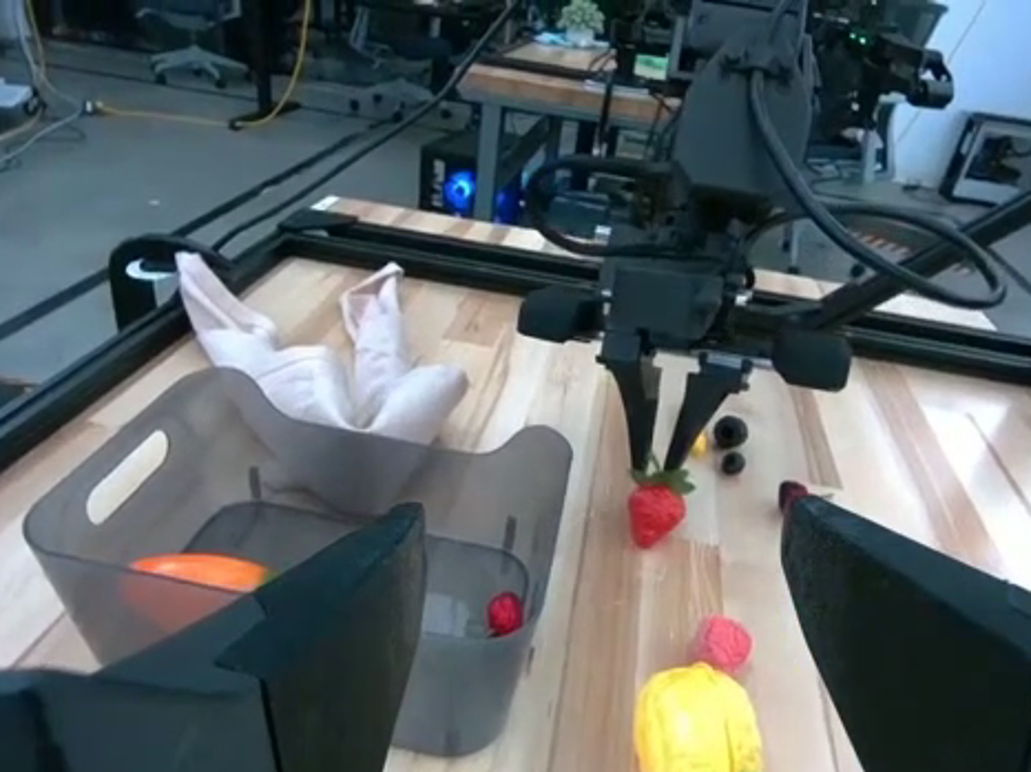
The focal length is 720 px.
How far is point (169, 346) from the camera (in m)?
0.52
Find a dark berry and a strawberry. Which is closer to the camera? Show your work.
Dark berry: at (729, 432), depth: about 50.1 cm
Strawberry: at (653, 501), depth: about 41.1 cm
Compare the depths: 41.1 < 50.1
Closer: strawberry
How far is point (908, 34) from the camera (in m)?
1.73
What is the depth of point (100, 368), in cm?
46.7
